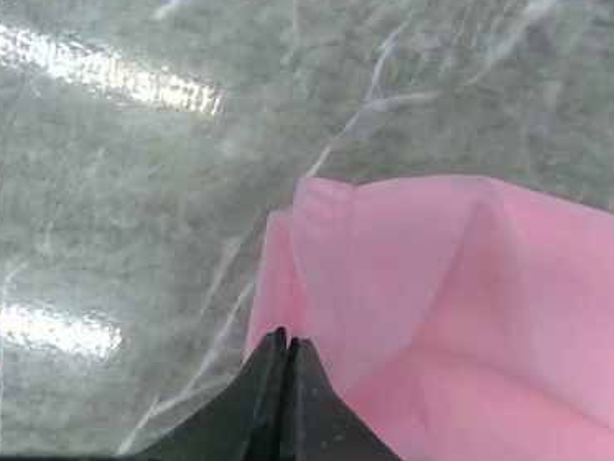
pixel (389, 122) distance to camera: 25.3 centimeters
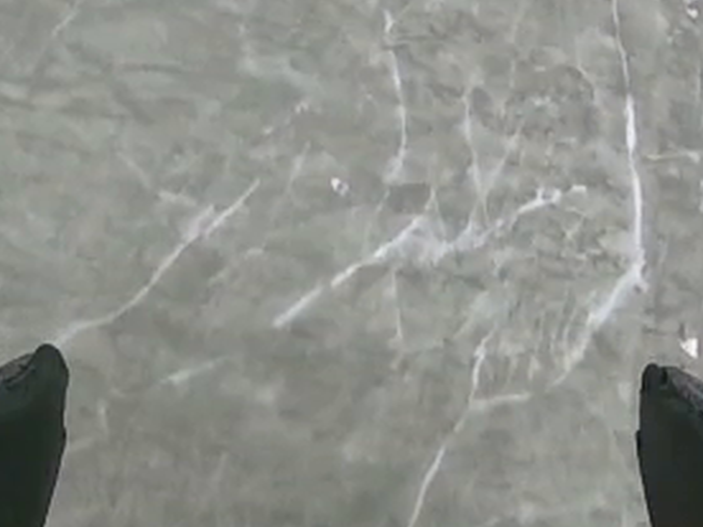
pixel (324, 210) distance to camera: 38.9 centimeters
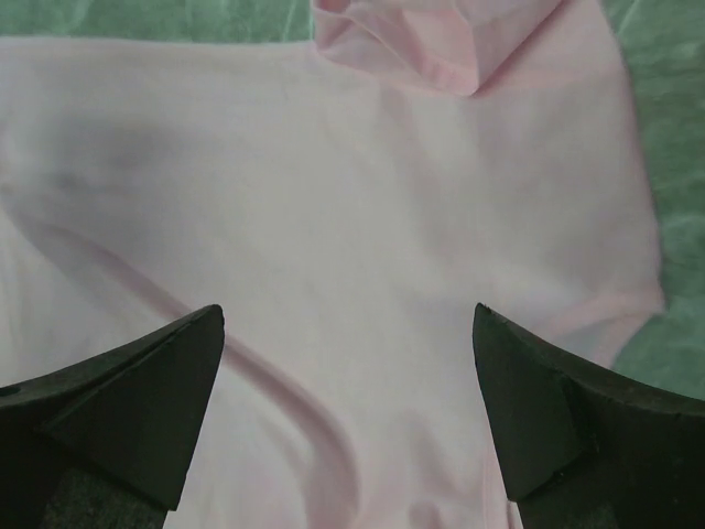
pixel (647, 114) distance to camera: 24.1 centimeters
